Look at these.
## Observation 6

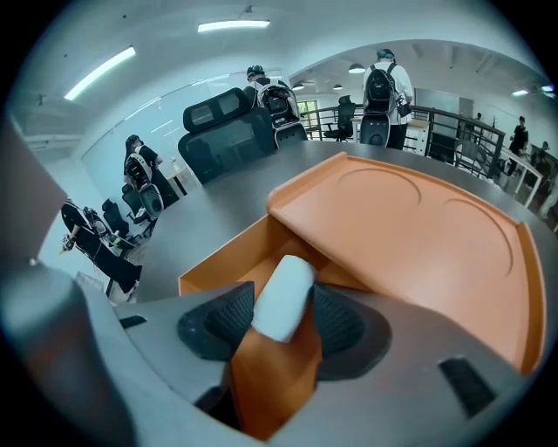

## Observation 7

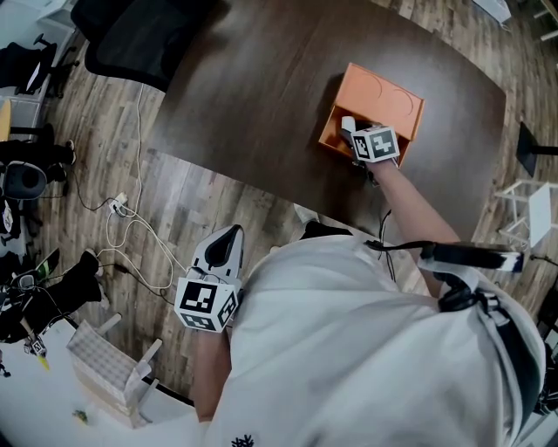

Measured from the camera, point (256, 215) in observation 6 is 25 cm away.
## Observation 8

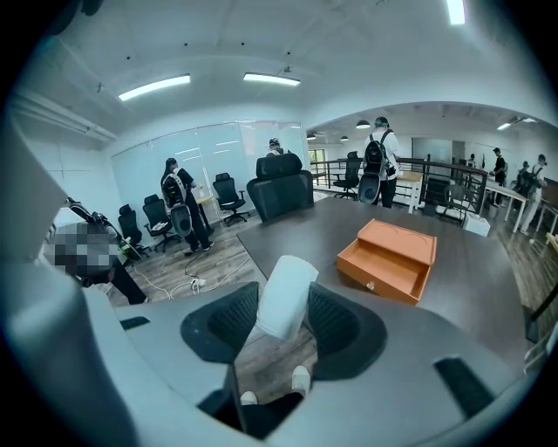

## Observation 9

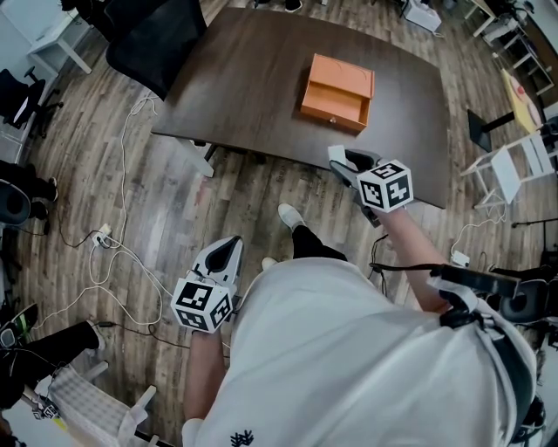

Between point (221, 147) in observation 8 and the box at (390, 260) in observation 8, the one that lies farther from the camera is point (221, 147) in observation 8.
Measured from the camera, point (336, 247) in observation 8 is 49 cm away.
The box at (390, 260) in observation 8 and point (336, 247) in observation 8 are 20 cm apart.
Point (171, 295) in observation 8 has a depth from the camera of 117 cm.
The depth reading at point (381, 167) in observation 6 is 13 cm.
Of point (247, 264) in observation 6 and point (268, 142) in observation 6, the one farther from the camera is point (268, 142) in observation 6.
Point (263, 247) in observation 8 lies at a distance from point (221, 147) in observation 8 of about 331 cm.
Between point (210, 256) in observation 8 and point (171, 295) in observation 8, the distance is 80 cm.
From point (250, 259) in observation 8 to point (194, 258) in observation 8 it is 102 cm.
